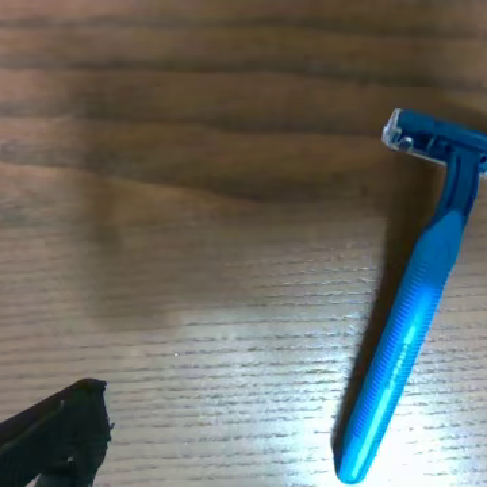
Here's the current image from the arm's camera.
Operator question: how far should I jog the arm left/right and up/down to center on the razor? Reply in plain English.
Move the gripper 4.6 cm to the right and 4.2 cm up.
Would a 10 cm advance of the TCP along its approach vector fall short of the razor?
No.
